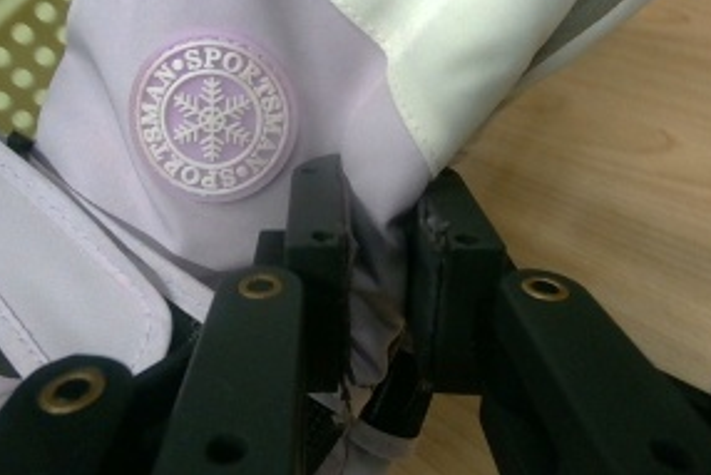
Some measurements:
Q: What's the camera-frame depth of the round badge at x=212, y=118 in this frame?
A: About 9.4cm
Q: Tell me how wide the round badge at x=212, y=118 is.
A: About 2.9cm
